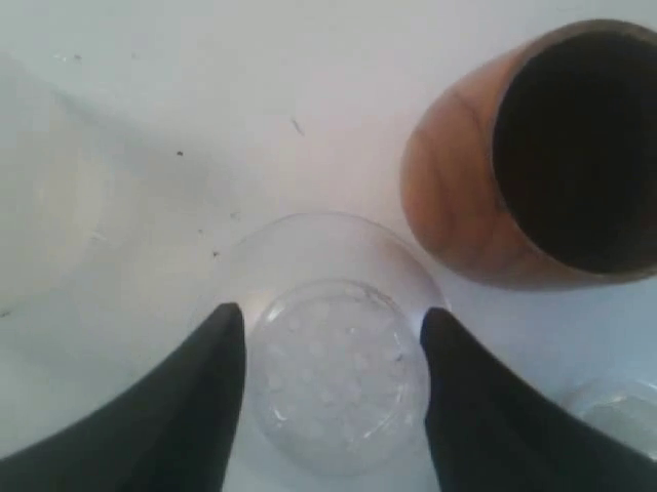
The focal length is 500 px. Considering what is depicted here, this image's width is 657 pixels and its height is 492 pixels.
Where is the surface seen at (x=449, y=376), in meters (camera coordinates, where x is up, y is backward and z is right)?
(-0.029, -0.095, 0.023)

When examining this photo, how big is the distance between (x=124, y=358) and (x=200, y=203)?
2.38 inches

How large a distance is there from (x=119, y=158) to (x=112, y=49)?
4.1cm

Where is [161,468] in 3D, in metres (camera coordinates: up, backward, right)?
(-0.031, -0.064, -0.021)

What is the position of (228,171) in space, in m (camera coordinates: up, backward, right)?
(0.020, -0.190, -0.037)

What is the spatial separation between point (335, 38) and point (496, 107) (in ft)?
0.327

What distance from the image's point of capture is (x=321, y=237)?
0.189 m

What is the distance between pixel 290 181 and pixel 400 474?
11.4 centimetres

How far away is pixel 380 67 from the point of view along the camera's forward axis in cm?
20.1

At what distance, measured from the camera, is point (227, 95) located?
0.192 m

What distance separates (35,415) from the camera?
17.4cm

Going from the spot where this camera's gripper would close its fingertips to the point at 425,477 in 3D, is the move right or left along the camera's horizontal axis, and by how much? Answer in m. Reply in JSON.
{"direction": "right", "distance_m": 0.034}

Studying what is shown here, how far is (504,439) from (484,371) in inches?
0.79

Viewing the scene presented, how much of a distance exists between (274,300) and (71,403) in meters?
0.078

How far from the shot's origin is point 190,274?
0.603 ft

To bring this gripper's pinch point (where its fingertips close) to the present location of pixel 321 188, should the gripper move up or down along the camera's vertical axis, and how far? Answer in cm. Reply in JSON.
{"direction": "up", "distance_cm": 4.7}

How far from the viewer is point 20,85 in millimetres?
184

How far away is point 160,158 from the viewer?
0.187m

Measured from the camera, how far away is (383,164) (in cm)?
19.7

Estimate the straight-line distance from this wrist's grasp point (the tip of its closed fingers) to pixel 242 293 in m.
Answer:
0.071

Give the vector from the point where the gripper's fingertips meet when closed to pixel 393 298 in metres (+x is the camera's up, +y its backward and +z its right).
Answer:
(0.006, -0.067, 0.023)

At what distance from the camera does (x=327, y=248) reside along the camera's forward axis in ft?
0.618
